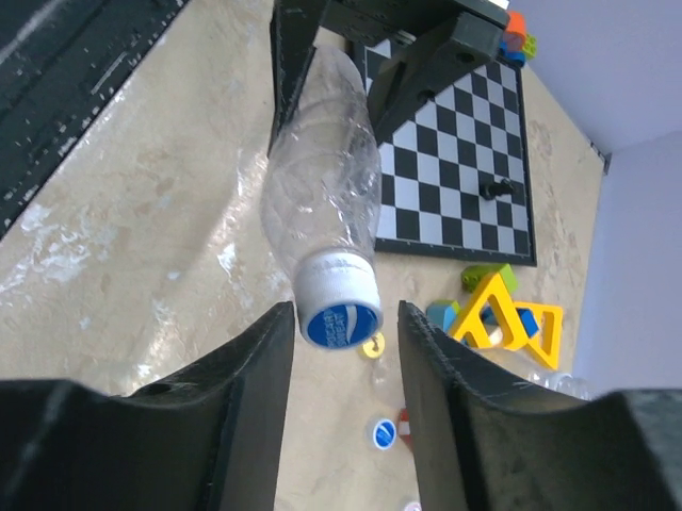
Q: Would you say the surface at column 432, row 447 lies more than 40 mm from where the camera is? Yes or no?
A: yes
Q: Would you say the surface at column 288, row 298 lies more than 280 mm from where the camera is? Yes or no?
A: yes
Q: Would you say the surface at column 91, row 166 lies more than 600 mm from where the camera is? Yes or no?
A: no
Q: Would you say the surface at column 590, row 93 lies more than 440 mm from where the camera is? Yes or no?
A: yes
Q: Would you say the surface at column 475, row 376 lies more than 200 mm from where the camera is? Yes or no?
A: no
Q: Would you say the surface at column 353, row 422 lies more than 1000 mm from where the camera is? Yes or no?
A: no
